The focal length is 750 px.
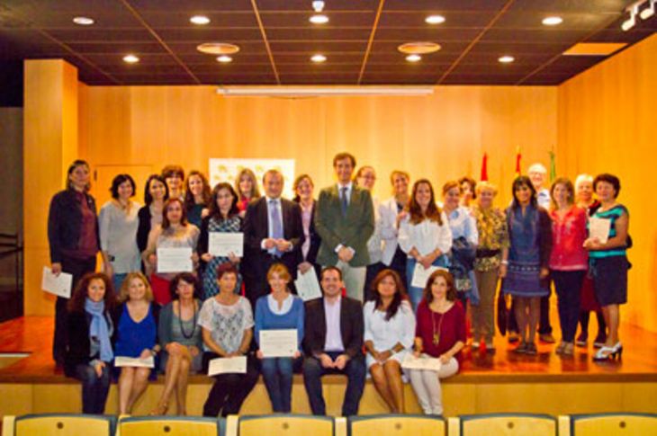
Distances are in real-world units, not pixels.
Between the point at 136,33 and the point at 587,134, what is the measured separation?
588 centimetres

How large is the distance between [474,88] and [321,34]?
12.6ft

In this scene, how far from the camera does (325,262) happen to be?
613 cm

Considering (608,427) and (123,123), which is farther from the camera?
(123,123)

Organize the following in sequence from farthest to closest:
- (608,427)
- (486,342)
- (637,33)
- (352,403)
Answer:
1. (637,33)
2. (486,342)
3. (352,403)
4. (608,427)

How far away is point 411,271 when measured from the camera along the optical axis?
6285mm

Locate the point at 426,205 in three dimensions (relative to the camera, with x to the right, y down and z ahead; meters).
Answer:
(0.81, -0.10, 6.23)

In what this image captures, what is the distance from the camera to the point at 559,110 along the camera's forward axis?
11.0 meters

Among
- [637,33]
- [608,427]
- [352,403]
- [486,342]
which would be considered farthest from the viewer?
[637,33]

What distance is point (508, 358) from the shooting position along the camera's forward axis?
20.8 feet

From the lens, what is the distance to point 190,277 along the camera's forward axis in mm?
5605

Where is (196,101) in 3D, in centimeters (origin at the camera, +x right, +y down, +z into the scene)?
(-194, -173, 1108)

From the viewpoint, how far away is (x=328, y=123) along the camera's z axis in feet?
36.5

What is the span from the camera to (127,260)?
6238 millimetres

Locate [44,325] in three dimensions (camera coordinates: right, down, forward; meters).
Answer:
(-3.23, 1.23, 8.55)

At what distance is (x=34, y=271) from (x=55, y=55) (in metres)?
2.68

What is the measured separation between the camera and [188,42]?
326 inches

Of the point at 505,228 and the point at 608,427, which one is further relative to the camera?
the point at 505,228

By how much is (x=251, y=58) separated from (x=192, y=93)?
2.22 meters

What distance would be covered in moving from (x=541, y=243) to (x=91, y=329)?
3.68m

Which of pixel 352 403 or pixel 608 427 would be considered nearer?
pixel 608 427

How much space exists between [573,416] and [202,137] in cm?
856

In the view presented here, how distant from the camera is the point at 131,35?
26.1 ft
